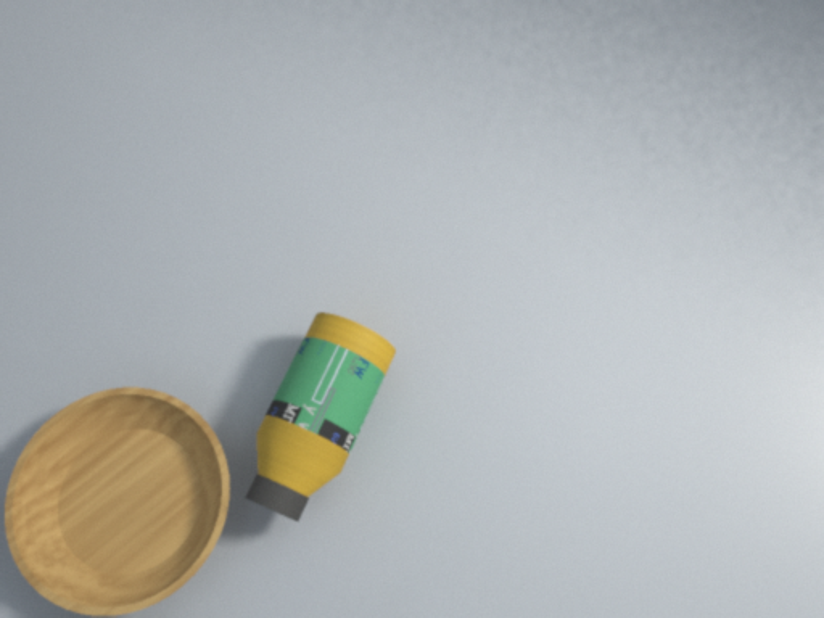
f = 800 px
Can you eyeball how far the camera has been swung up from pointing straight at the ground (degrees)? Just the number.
19
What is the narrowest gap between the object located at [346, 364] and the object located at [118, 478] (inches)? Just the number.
0.3
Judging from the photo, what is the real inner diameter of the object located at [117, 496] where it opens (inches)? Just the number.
4.2
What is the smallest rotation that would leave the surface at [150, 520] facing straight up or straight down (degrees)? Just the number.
0
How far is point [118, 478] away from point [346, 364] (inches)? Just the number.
5.6
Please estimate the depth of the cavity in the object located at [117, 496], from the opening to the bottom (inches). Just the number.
0.7
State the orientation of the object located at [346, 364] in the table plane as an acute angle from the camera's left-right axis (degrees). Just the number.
67
